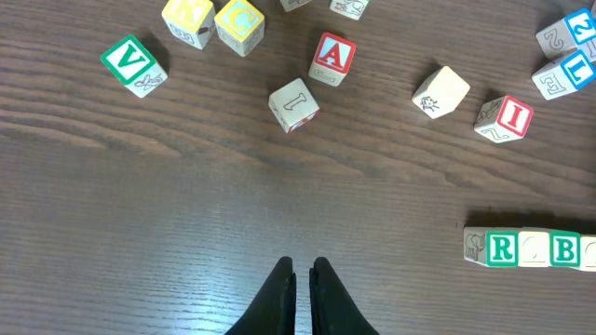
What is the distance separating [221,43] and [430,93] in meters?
0.188

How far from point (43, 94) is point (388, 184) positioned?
0.302m

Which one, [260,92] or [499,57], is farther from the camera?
[499,57]

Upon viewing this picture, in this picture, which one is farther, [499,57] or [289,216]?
[499,57]

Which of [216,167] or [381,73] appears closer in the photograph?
[216,167]

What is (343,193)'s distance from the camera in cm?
27.0

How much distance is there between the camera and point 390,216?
27.4cm

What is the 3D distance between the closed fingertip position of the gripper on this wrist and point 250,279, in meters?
0.175

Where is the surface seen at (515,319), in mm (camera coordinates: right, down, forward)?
(203, 144, 283)

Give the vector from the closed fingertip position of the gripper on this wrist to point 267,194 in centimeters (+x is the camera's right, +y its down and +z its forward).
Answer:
(-2.7, -1.0, 16.6)

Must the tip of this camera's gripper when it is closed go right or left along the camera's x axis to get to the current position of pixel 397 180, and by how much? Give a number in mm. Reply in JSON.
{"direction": "right", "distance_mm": 90}

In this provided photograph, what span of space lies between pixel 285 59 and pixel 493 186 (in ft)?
0.760

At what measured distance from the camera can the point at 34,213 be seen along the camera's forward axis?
0.777ft

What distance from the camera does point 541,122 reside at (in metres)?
0.302

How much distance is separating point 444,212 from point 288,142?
6.28 inches

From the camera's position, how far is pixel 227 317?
250 mm

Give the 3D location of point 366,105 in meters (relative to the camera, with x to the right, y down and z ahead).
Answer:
(0.061, -0.057, 0.279)

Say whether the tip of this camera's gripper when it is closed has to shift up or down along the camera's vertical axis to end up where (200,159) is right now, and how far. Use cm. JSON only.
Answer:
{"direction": "up", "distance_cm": 4.1}

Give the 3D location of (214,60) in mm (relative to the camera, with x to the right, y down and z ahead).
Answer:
(-75, -95, 264)

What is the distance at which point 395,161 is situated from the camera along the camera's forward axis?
0.915 feet

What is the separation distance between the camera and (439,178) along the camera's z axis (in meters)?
0.283

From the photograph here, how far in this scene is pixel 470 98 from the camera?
11.57 inches

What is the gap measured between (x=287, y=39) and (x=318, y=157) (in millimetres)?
111

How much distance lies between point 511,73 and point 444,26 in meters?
0.084

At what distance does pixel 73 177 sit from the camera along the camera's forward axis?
9.54 inches
